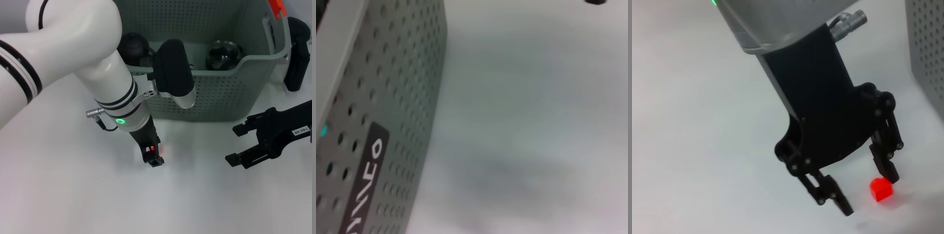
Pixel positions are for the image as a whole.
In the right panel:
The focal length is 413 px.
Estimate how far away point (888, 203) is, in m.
0.342
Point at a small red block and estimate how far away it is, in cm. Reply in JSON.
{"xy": [882, 189], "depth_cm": 33.6}
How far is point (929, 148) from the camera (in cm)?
36.7
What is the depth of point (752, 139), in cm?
42.7
